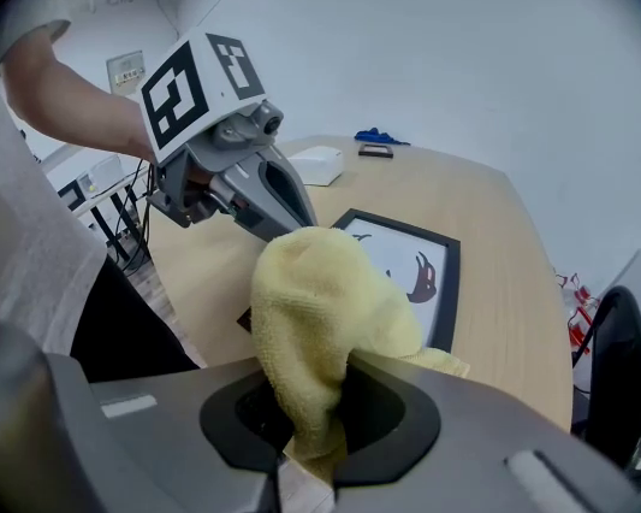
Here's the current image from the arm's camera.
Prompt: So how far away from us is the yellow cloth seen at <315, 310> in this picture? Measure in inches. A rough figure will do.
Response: 3

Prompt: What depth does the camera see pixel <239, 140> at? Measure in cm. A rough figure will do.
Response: 11

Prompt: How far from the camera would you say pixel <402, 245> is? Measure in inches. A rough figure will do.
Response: 8

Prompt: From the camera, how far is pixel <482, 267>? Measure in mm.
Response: 168

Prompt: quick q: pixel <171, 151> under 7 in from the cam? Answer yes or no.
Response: Yes

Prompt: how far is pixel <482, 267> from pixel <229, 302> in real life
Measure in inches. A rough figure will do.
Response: 11

